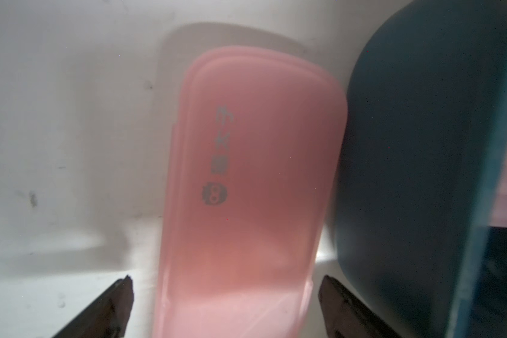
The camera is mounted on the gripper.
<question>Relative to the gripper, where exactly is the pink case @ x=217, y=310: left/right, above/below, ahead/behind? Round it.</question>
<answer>Left by 0.00 metres; down by 0.01 metres; back by 0.00 metres</answer>
